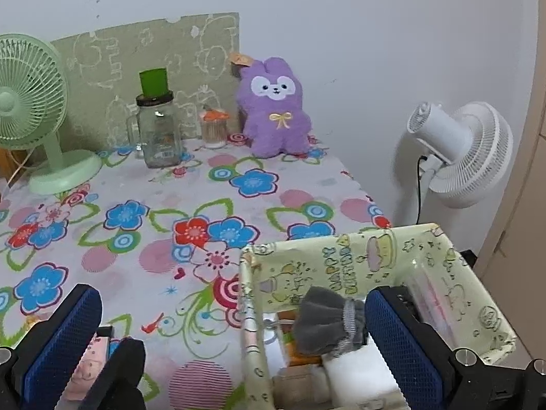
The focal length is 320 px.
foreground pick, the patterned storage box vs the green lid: the patterned storage box
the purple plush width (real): 11.8 cm
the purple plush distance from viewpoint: 60.0 cm
